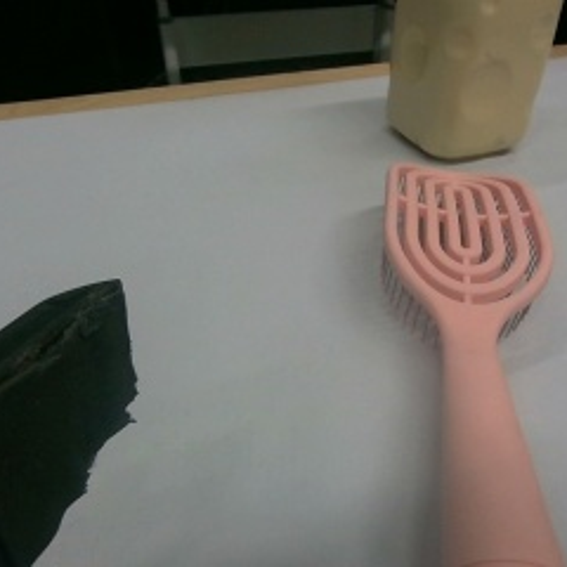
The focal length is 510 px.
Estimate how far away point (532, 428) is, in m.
0.19
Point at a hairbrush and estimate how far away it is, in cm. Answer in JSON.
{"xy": [473, 272], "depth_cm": 21.1}
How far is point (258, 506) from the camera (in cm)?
16.3
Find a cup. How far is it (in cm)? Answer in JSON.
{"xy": [468, 72], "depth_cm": 30.8}
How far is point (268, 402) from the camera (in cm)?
19.4
